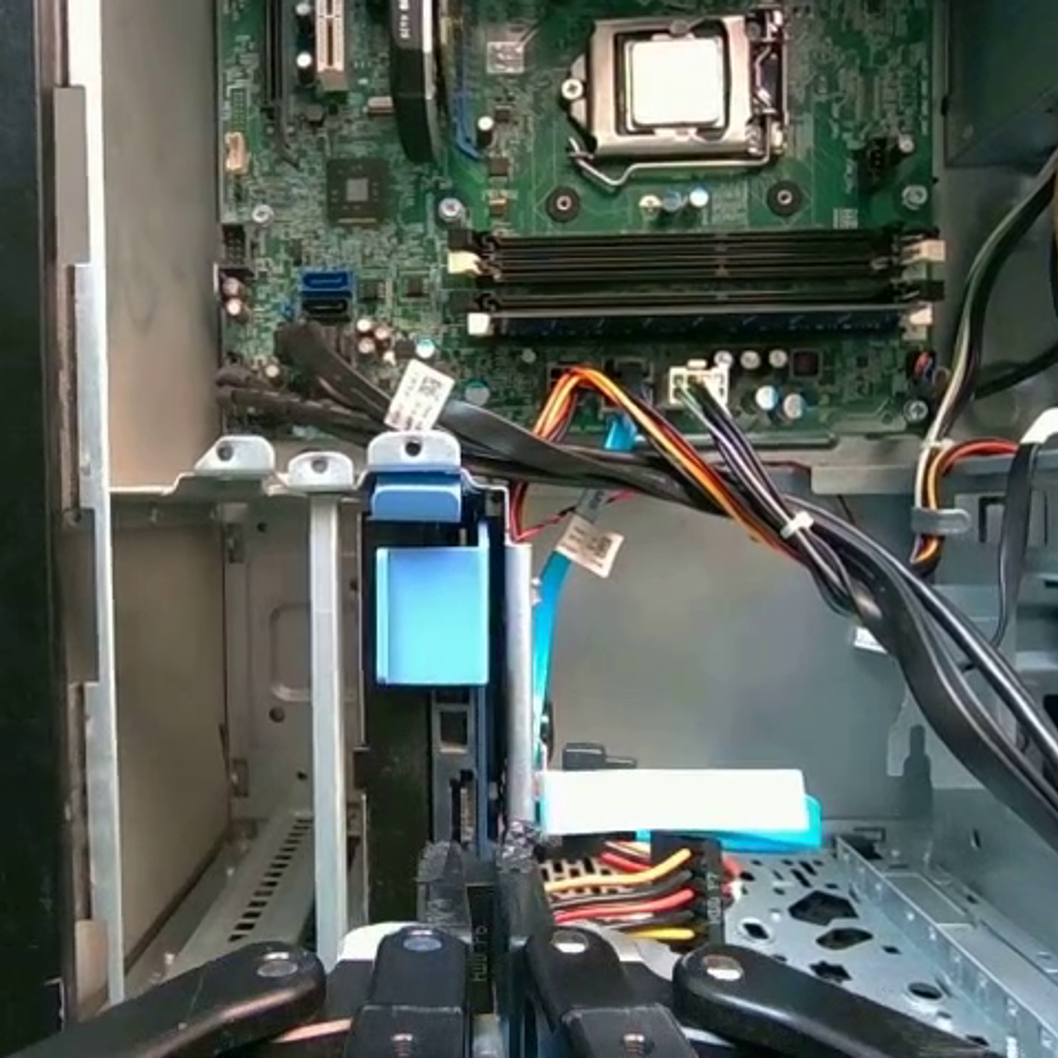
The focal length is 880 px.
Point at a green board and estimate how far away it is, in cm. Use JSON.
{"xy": [858, 78], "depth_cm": 29.3}
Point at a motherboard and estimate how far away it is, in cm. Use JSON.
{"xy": [657, 192], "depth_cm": 29.7}
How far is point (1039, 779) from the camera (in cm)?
19.3
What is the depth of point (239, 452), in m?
0.166
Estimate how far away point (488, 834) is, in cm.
17.3
